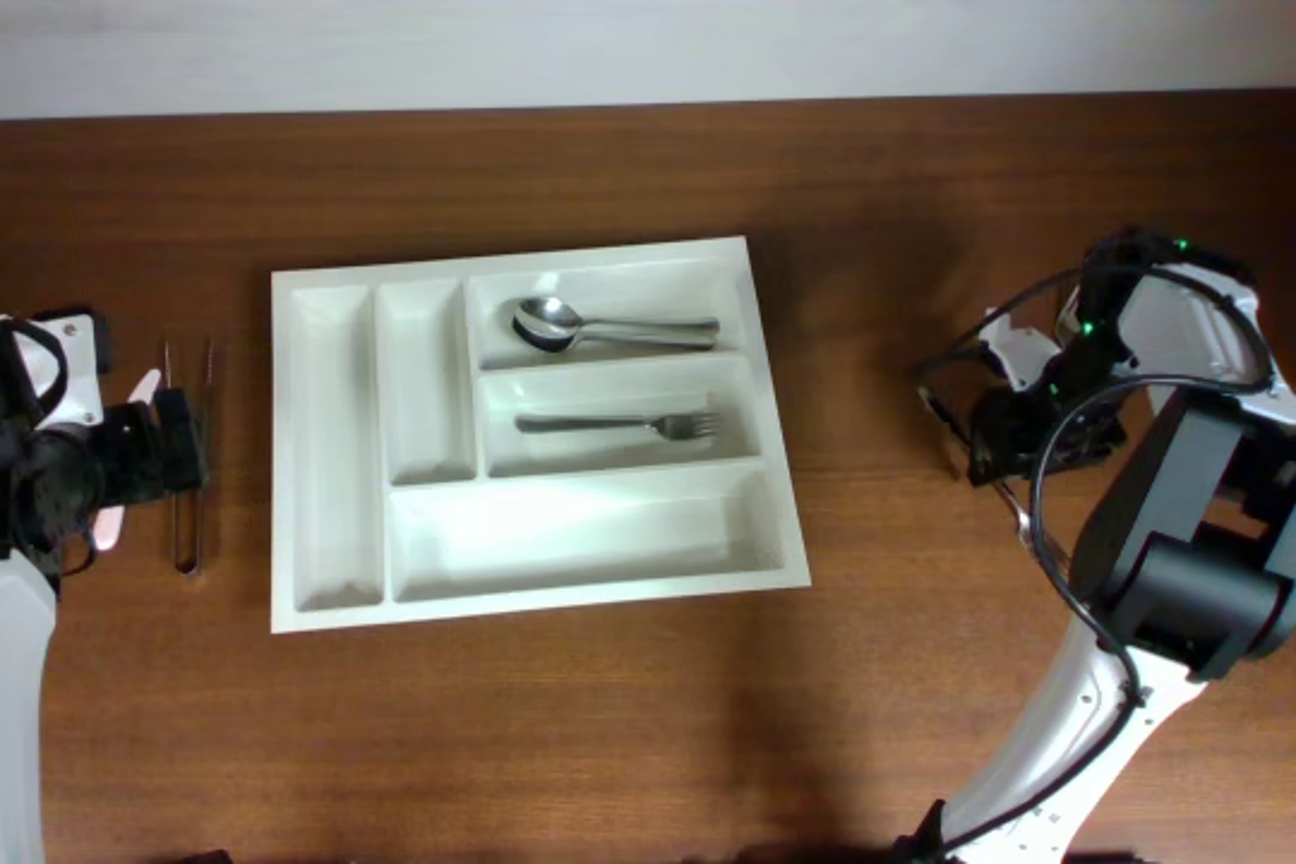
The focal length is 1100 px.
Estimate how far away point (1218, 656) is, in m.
0.558
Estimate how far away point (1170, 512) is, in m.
0.546
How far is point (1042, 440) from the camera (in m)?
0.851
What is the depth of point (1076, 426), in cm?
82.8
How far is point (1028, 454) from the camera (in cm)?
84.2
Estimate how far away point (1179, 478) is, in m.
0.543
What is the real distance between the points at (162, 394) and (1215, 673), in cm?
63.2
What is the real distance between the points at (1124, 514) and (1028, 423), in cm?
30.7
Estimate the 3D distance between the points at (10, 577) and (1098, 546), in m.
0.548
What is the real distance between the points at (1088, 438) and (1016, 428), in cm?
5.9
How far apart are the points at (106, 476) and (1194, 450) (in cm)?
60.7
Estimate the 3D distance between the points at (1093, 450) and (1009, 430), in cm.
7.0
